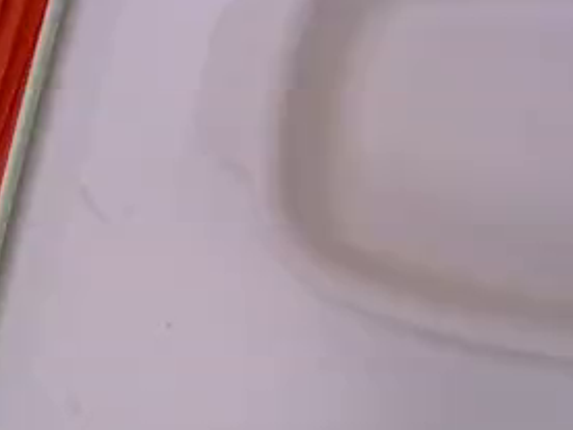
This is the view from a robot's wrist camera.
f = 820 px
Operator: From where this photo was taken, how far away is the surface at <422, 401>? In cm, please. Use a full sentence.
Robot: Relative to the camera, the surface at <422, 401> sits at a depth of 29.2 centimeters.
Operator: distance from camera to the surface at <364, 42>? In cm, please. Use a full sentence.
Robot: The photo places the surface at <364, 42> at a depth of 31.4 centimeters.
Operator: Estimate the camera's range to the surface at <158, 310>. In cm, please. Use a full sentence.
Robot: Seen from the camera, the surface at <158, 310> lies at a depth of 31.9 centimeters.
Operator: For this image, determine the depth of the surface at <108, 210>. In cm, please. Tell me briefly.
Robot: The depth of the surface at <108, 210> is 33.1 centimeters.
